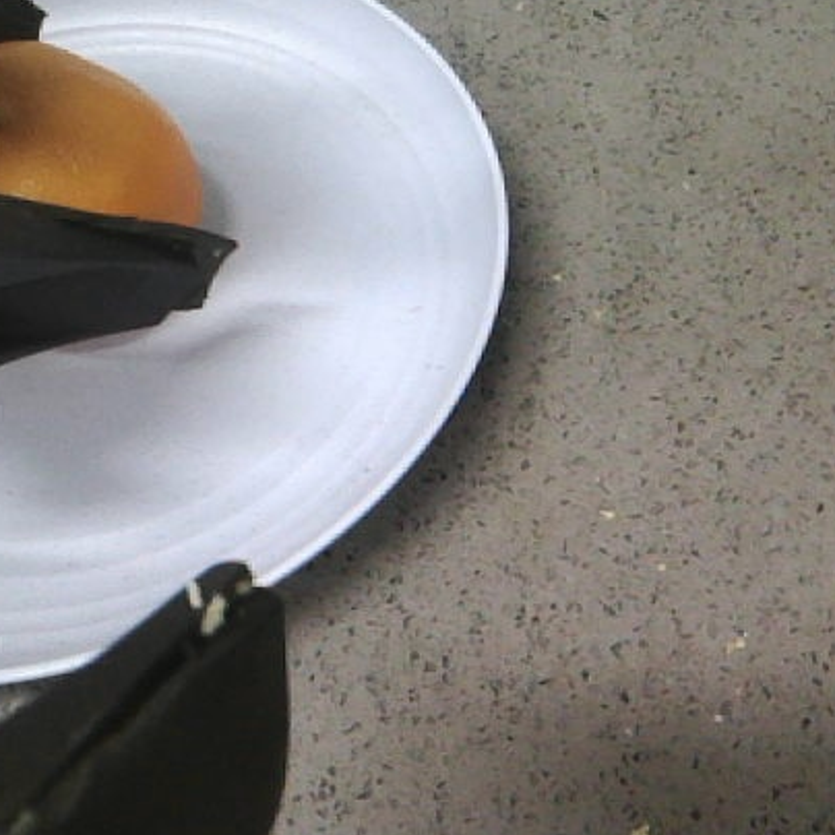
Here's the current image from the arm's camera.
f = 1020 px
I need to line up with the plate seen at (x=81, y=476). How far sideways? left 123 millimeters
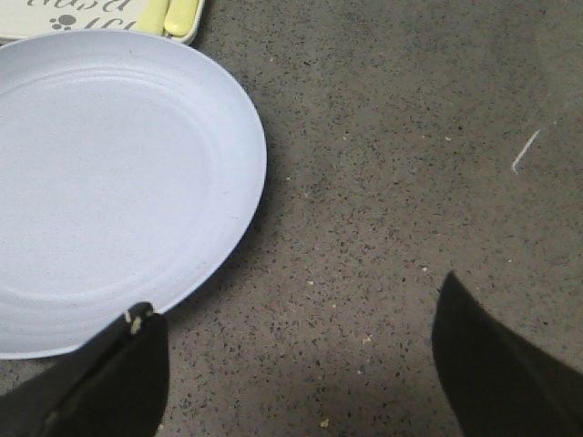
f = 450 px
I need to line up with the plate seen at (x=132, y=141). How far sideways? left 109 millimeters
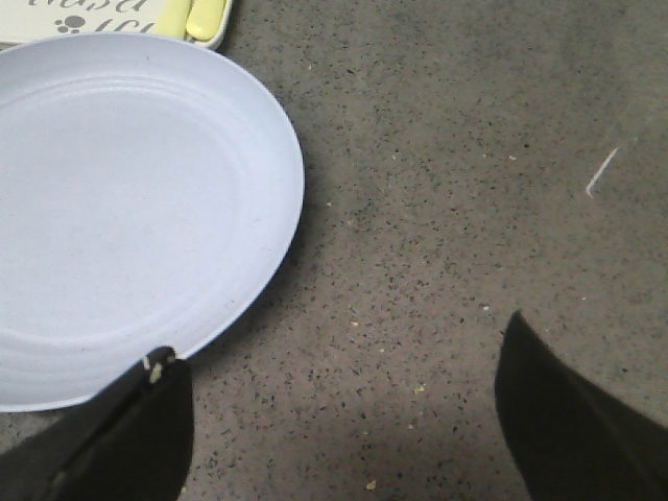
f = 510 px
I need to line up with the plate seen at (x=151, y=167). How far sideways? left 108 millimeters
